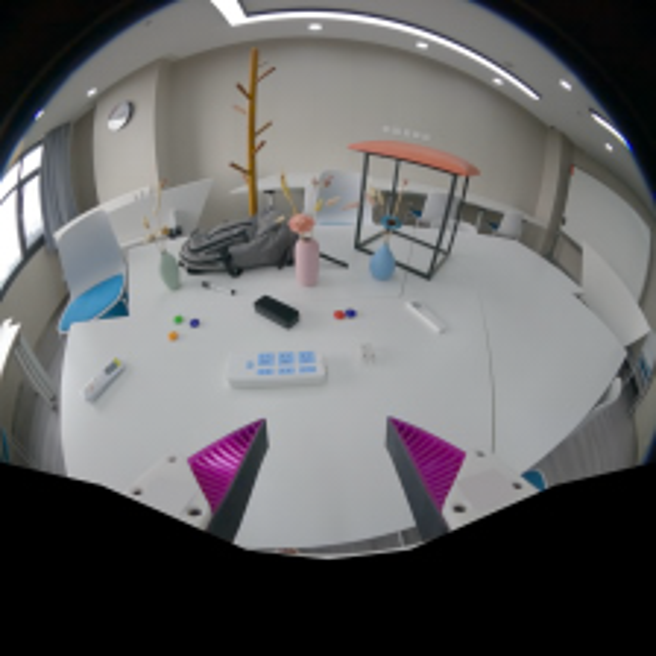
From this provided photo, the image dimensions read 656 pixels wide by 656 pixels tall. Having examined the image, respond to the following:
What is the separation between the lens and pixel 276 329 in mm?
677

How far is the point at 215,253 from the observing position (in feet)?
2.706

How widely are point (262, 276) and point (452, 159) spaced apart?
760 mm

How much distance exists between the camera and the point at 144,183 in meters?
1.822

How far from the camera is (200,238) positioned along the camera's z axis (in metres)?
0.871

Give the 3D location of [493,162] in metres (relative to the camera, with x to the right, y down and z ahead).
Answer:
(2.239, -2.231, 2.335)

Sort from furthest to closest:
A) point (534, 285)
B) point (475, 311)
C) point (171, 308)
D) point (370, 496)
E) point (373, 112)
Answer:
point (373, 112)
point (534, 285)
point (475, 311)
point (171, 308)
point (370, 496)

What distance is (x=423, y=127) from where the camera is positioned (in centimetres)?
212.3

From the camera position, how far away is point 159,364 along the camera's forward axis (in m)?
0.550

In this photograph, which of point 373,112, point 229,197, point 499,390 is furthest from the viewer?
point 229,197

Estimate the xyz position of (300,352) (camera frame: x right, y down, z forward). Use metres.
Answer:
(-0.064, 0.059, 0.579)

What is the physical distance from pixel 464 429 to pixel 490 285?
736 mm

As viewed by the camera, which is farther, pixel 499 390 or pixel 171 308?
pixel 171 308

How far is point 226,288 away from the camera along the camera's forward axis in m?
0.813

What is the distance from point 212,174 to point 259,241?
7.645 ft

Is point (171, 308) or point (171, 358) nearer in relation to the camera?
point (171, 358)

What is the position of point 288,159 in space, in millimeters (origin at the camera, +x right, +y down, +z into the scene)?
(-444, -1862, 2384)

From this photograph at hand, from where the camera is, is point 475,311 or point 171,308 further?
point 475,311

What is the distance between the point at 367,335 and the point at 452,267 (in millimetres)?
628

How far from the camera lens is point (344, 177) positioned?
1605 mm

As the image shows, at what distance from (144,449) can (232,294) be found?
0.551m

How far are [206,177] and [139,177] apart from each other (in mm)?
848

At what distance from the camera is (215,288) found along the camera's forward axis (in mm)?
799
